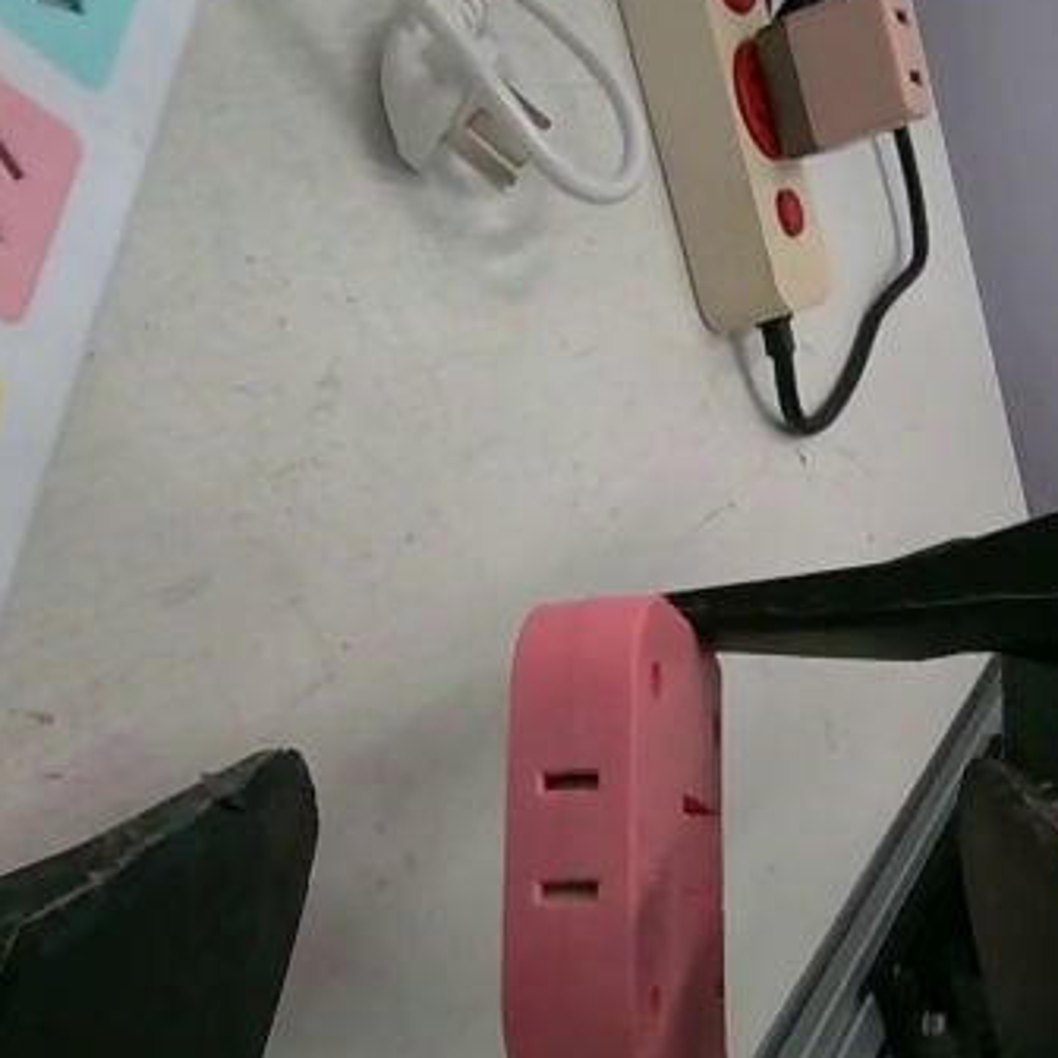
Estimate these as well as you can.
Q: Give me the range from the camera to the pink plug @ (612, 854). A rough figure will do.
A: Close to 6 in.
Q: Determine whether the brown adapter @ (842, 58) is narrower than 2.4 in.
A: yes
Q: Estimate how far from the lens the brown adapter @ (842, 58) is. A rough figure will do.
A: Around 15 in.
